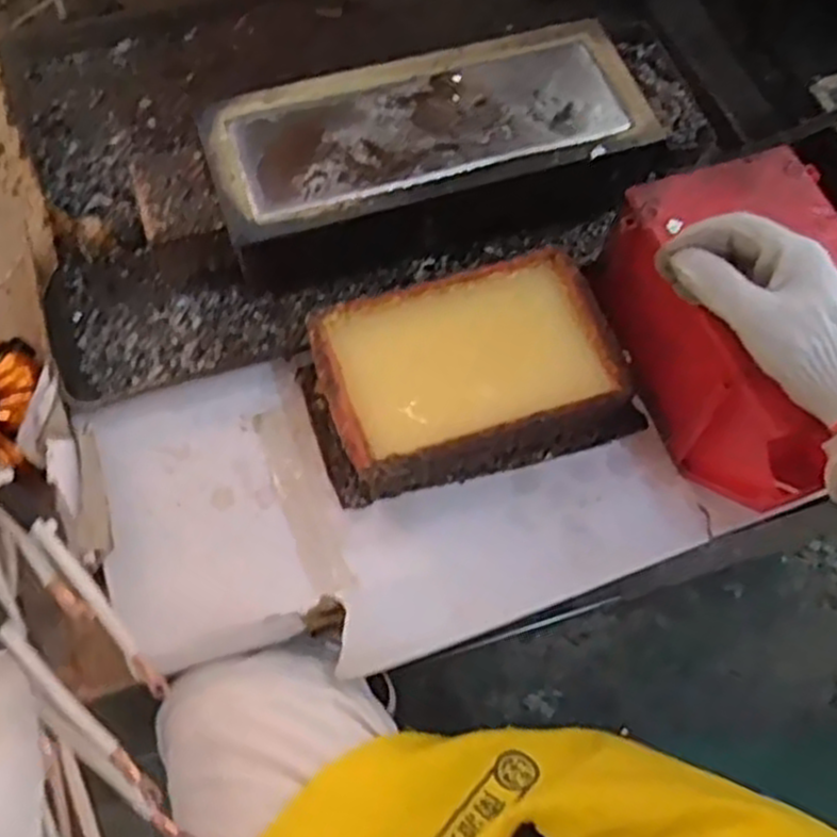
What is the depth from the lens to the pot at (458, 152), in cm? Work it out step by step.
Opposite edges: (217, 200), (645, 95)
Real span parallel to the image plane ≈ 36.1 cm
Span in pixels = √((645 − 217)² + (200 − 95)²) = 441 px
Focal length ≈ 850 px
Distance = focal length × real span / span in pixels = 850 × 36.1 / 441 = 69.6 cm
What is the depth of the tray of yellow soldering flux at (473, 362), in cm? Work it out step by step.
Opposite edges: (312, 417), (615, 335)
Real span parallel to the image plane ≈ 22.7 cm
Span in pixels = √((615 − 312)² + (417 − 335)²) = 314 px
Distance = focal length × real span / span in pixels = 850 × 22.7 / 314 = 61.4 cm
